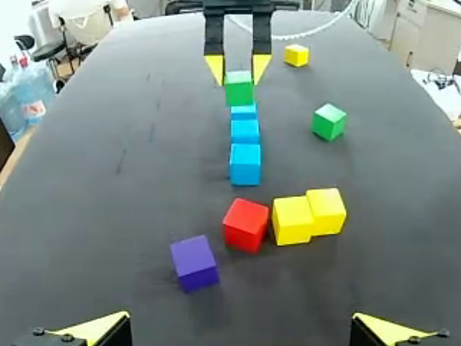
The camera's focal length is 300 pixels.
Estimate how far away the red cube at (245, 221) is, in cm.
25.4
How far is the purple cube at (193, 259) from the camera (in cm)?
23.8
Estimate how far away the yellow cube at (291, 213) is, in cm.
26.7
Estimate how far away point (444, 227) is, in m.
0.272
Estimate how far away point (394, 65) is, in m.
0.515
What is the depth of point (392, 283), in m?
0.238
